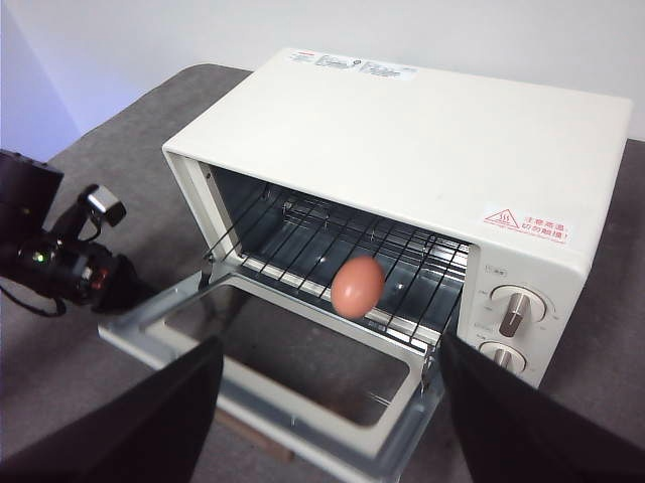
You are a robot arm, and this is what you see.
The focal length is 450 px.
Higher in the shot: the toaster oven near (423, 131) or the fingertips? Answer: The toaster oven near (423, 131).
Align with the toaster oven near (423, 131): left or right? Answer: Right.
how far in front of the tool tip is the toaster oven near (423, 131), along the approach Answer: 29.0 cm.
